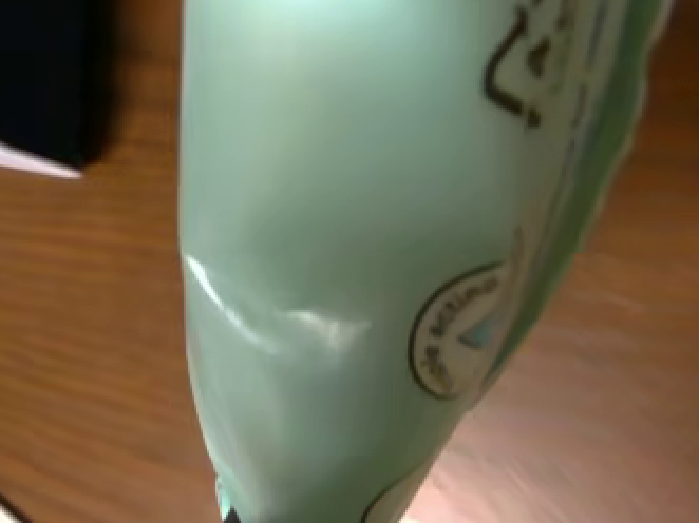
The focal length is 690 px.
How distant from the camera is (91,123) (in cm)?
22.2

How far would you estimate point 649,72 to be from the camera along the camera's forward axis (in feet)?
0.52

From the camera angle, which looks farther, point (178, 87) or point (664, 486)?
point (178, 87)

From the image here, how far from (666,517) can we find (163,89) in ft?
0.59

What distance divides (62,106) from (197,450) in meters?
0.11

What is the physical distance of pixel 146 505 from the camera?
22.5 centimetres

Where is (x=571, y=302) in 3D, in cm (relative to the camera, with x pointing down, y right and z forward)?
(1.0, 5.3, 16.9)

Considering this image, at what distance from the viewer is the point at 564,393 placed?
0.17 m

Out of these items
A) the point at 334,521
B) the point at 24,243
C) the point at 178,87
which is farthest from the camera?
the point at 24,243

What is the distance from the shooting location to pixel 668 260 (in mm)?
160

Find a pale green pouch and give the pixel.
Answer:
[391, 190]

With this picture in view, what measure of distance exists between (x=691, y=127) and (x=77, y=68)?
16.8 cm

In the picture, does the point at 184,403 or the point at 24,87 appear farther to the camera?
the point at 184,403

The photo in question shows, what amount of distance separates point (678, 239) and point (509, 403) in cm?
5.5

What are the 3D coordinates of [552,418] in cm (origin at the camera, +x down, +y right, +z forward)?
(3.9, 5.0, 17.3)

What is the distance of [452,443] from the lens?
182 mm

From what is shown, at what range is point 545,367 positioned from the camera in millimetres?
172

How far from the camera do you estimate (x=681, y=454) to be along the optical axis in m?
0.16
